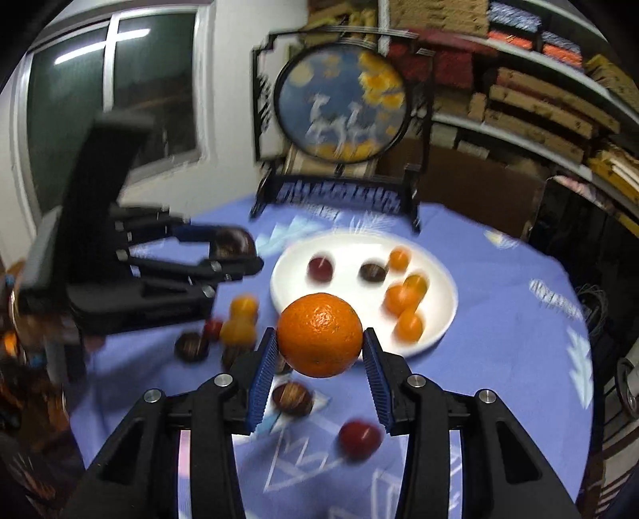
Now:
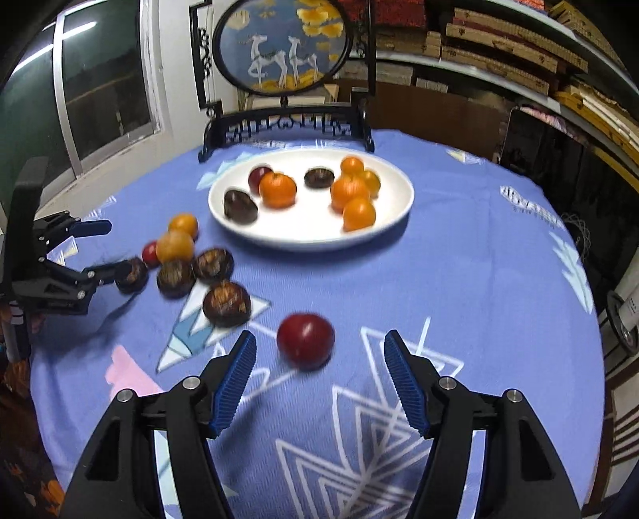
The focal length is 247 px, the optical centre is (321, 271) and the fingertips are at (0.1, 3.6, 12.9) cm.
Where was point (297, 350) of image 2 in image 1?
[353, 446]
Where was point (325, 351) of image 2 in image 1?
[374, 447]
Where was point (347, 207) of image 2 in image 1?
[399, 319]
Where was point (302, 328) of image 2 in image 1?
[361, 434]
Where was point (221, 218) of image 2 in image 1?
[282, 306]
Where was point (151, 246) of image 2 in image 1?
[214, 324]
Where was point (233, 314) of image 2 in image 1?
[300, 410]
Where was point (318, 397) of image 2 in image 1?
[362, 477]
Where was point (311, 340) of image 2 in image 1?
[366, 441]
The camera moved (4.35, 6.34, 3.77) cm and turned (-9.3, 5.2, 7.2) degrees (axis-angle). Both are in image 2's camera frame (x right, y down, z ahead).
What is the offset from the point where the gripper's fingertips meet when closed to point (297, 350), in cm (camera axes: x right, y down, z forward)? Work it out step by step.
Match in image 1: (353, 446)
Lens distortion: too large to triangulate
Depth by eye ≈ 14.5 cm
Right of the camera ≈ -1.5 cm
Down from the camera ≈ 4.8 cm
Offset = (right, down, depth) − fingertips = (-1.5, 4.8, 14.5) − (0.1, 3.6, 12.9) = (-1.6, 1.2, 1.6) cm
Between the fingers? maybe
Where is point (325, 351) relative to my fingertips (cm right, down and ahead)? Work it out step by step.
Match in image 1: (374, 447)
Lens distortion: too large to triangulate
Depth by eye ≈ 14.8 cm
Right of the camera ≈ 0.3 cm
Down from the camera ≈ 5.0 cm
Offset = (right, down, depth) − fingertips = (0.3, 5.0, 14.8) − (0.1, 3.6, 12.9) = (0.2, 1.4, 1.9) cm
Between the fingers? maybe
